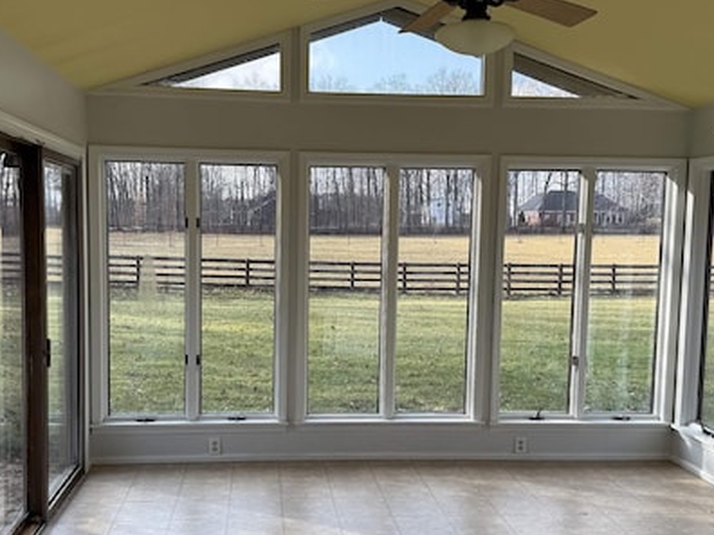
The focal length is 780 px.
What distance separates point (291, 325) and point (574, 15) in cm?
294

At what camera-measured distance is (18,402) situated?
4.03 m

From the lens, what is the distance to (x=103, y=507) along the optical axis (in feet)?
14.8

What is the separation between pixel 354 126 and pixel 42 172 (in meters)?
2.17

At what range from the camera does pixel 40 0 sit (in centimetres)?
337

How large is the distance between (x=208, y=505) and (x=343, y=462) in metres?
1.26

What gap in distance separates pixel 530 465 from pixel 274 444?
6.08 feet

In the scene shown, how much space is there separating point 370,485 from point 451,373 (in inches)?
44.2

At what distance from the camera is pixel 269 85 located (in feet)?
17.8

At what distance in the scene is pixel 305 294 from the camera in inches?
218

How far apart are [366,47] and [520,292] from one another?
2.04m

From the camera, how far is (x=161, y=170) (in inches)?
212

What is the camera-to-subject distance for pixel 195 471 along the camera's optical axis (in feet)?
17.3

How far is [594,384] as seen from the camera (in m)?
5.90

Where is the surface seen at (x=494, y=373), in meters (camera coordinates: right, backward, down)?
(1.00, -5.73, 0.78)

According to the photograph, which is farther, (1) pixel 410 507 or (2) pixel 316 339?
(2) pixel 316 339

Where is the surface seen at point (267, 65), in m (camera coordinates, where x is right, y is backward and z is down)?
(-0.62, -5.45, -1.38)

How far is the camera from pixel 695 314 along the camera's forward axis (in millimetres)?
5660

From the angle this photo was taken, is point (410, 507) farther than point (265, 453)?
No

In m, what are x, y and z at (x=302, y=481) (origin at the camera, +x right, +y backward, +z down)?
(-0.36, -5.08, 1.41)

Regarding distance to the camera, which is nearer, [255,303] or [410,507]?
[410,507]
